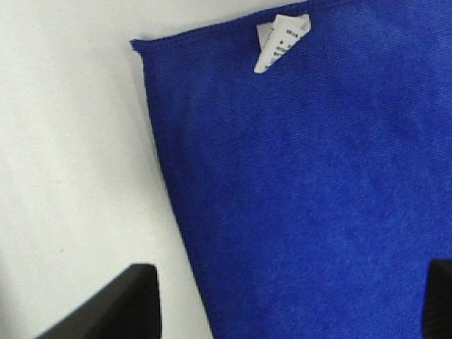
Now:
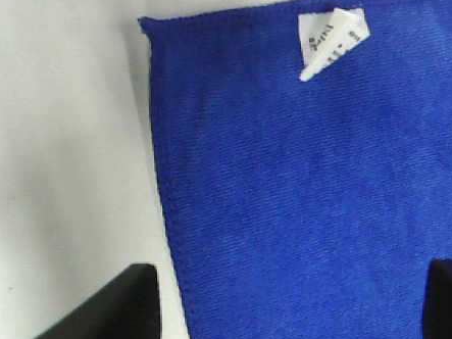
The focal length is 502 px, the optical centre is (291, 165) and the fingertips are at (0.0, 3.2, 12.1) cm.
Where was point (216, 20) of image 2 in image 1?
[192, 36]
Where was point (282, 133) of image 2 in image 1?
[254, 118]
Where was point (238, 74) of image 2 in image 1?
[213, 74]
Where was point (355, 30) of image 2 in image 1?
[291, 29]
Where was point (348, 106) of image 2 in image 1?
[305, 92]
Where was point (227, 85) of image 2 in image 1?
[205, 84]
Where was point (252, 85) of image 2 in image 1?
[225, 82]
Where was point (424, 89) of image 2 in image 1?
[370, 71]
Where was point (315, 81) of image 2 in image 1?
[277, 74]
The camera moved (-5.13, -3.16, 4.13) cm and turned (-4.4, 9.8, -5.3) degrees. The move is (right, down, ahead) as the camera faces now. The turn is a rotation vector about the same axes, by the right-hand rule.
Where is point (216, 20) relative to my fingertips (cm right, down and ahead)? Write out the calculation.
Match in image 1: (192, 36)
Lens distortion: small
Without the rotation = (192, 36) rotated by (4.4, -9.8, 5.3) degrees = (111, -27)
Parallax in x = 111 - 216 = -105 px
Pixels from centre = 111 - 291 = -180 px
Depth = (focal length * move right - pixels from centre * move ahead) / parallax = (502 * (-5.13) - (-180) * 4.13) / (-105) = (-2575.26 - (-743.4)) / (-105) = -1831.86 / (-105) = 17.4 cm
Right of the camera = (x - centre x) * depth / focal length = (216 - 291) * 17.4 / 502 = -2.6 cm
Down from the camera = (y - centre y) * depth / focal length = (20 - 165) * 17.4 / 502 = -5.0 cm
Offset = (right, down, depth) - fingertips = (-2.6, -5.0, 17.4) - (0.0, 3.2, 12.1) = (-2.6, -8.2, 5.3) cm
Would closing now pinch that exact spot? no
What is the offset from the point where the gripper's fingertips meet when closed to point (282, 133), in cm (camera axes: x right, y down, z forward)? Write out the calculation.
Match in image 1: (254, 118)
Lens distortion: small
Without the rotation = (254, 118) rotated by (4.4, -9.8, 5.3) degrees = (171, 69)
Parallax in x = 171 - 282 = -111 px
Pixels from centre = 171 - 291 = -120 px
Depth = (focal length * move right - pixels from centre * move ahead) / parallax = (502 * (-5.13) - (-120) * 4.13) / (-111) = (-2575.26 - (-495.6)) / (-111) = -2079.66 / (-111) = 18.7 cm
Right of the camera = (x - centre x) * depth / focal length = (282 - 291) * 18.7 / 502 = -0.3 cm
Down from the camera = (y - centre y) * depth / focal length = (133 - 165) * 18.7 / 502 = -1.2 cm
Offset = (right, down, depth) - fingertips = (-0.3, -1.2, 18.7) - (0.0, 3.2, 12.1) = (-0.3, -4.4, 6.6) cm
Would closing now pinch that exact spot? no
